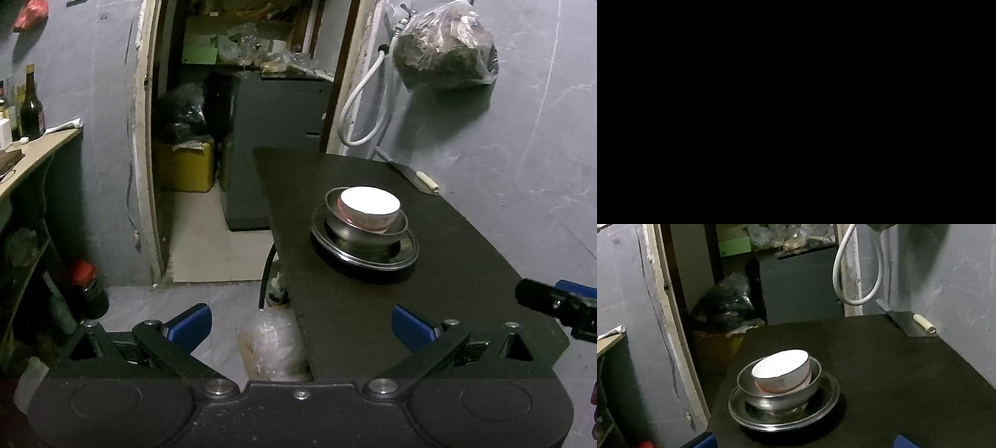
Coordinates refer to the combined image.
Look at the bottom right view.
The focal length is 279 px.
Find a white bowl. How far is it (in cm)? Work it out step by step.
Location: (782, 368)
Opposite edges: (755, 383), (809, 361)
Apparent size = sqrt((809 - 755)^2 + (383 - 361)^2) = 58 px
True size: about 8.0 cm
Depth = focal length * true size / apparent size = 279 * 8.0 / 58 = 38.5 cm
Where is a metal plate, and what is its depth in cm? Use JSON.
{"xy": [828, 394], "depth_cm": 40.1}
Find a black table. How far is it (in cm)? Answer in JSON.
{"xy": [932, 407], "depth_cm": 38.3}
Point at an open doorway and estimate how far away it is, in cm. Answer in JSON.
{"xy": [742, 241], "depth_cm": 184.6}
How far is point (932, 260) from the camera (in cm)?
57.6
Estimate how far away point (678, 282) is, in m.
1.03
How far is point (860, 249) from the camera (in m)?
0.91
